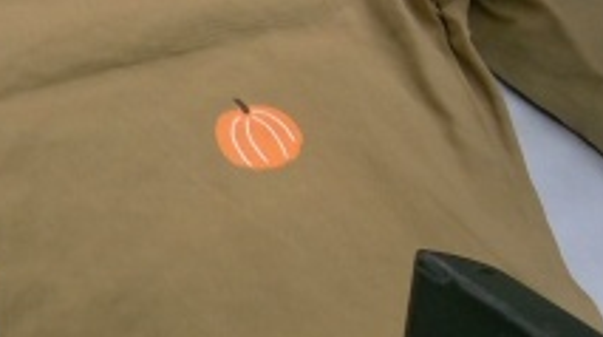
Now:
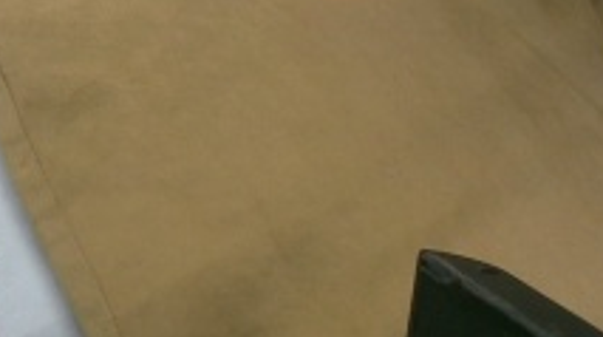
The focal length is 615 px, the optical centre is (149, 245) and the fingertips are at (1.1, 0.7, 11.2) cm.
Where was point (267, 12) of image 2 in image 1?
[203, 193]
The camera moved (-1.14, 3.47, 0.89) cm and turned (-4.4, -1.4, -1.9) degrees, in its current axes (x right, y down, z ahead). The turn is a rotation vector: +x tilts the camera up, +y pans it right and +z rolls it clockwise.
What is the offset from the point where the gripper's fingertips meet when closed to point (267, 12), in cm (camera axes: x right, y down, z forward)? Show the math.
In image 1: (203, 193)
Lens distortion: small
Corrected for the turn = (203, 193) rotated by (4.4, 1.4, 1.9) degrees = (221, 147)
Parallax in y = 147 - 12 = 135 px
Pixels from centre = 147 - 245 = -98 px
Depth = (focal length * move down - pixels from centre * move ahead) / parallax = (615 * 3.47 - (-98) * 0.89) / 135 = (2134.05 - (-87.22)) / 135 = 2221.27 / 135 = 16.5 cm
Right of the camera = (x - centre x) * depth / focal length = (267 - 149) * 16.5 / 615 = 3.2 cm
Down from the camera = (y - centre y) * depth / focal length = (12 - 245) * 16.5 / 615 = -6.3 cm
Offset = (right, down, depth) - fingertips = (3.2, -6.3, 16.5) - (1.1, 0.7, 11.2) = (2.1, -7.0, 5.3) cm
If I closed now, would that point be between the fingertips? no
